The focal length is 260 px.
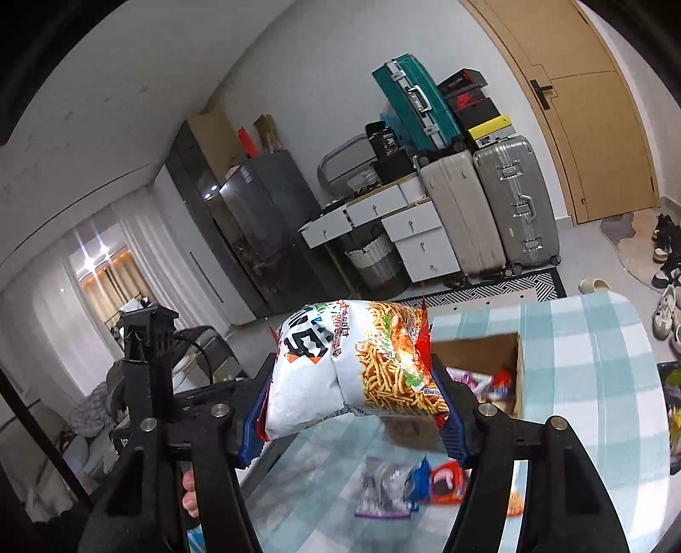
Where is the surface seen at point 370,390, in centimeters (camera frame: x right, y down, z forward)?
(0.6, 3.5, 9.1)

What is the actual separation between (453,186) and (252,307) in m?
2.887

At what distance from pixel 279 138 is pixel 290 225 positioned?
3.268 feet

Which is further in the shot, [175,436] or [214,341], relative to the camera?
[214,341]

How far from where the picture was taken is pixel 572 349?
0.374 m

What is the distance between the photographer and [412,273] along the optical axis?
1916mm

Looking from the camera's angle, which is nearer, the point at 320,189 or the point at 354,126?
the point at 354,126

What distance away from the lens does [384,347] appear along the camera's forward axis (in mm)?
98

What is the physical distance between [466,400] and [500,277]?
68.33 inches

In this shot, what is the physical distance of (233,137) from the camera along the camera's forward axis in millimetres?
2317

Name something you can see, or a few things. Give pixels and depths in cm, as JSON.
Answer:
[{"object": "white snack bag", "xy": [340, 374], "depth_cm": 9.6}]

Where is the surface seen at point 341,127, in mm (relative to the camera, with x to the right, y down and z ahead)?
(-96, -1432, 1917)

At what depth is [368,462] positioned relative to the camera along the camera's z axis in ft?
1.364

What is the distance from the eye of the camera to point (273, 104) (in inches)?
79.27

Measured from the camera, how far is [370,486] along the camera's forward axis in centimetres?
36.9

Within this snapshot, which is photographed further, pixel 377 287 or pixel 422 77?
pixel 377 287

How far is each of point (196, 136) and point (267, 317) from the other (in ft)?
7.944

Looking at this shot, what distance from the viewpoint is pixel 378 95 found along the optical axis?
1619mm
